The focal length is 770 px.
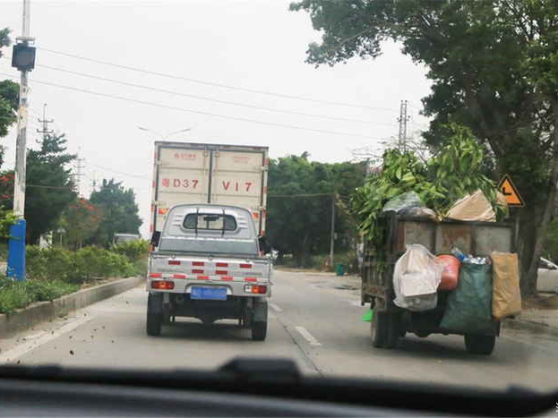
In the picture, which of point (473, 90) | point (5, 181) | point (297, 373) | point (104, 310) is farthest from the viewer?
point (5, 181)

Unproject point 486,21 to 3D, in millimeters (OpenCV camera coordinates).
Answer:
(4798, -4343, 17624)

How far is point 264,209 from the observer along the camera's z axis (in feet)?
57.6

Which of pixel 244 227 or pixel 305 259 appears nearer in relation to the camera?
pixel 244 227

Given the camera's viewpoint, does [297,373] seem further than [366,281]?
No

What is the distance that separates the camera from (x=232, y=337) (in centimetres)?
1118

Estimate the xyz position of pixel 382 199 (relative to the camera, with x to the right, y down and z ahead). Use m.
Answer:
(1.48, -0.14, 10.86)

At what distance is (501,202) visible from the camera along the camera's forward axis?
11.4 metres

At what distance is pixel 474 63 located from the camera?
19.4 m

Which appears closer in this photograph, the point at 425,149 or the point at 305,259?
the point at 425,149

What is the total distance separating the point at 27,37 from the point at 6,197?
1849 centimetres

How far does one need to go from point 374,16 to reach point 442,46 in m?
1.99

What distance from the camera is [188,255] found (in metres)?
10.7

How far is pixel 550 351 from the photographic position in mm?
11190

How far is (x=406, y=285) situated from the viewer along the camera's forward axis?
926 cm

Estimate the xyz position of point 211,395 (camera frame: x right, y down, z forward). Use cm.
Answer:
(-35, 96, 397)

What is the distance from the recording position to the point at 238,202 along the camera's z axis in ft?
58.2

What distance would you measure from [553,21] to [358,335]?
7403 mm

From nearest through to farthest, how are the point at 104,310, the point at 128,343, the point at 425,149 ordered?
the point at 128,343 → the point at 104,310 → the point at 425,149

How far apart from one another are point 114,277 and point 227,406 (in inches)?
833

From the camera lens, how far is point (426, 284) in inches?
362

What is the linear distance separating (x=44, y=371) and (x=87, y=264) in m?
15.9

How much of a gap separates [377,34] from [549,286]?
424 inches
